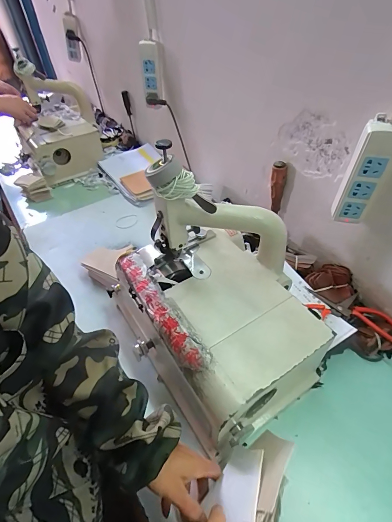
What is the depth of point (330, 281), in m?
0.613
